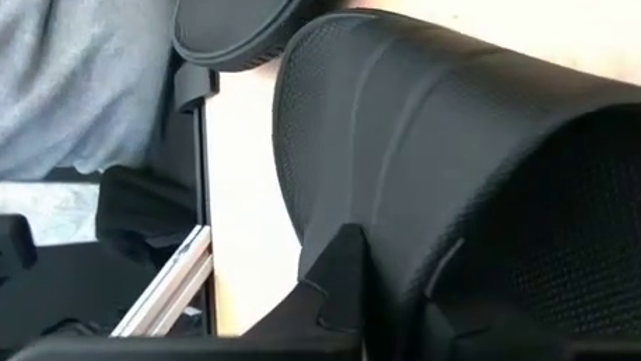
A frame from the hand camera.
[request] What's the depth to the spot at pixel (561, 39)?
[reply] About 0.119m
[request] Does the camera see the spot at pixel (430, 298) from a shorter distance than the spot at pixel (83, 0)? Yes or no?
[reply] Yes
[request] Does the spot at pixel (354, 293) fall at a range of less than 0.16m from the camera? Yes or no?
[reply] Yes
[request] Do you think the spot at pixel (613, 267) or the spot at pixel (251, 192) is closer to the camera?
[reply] The spot at pixel (613, 267)
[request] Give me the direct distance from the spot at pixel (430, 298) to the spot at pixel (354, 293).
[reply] About 0.012m
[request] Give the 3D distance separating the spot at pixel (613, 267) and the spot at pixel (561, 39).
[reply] About 0.060m
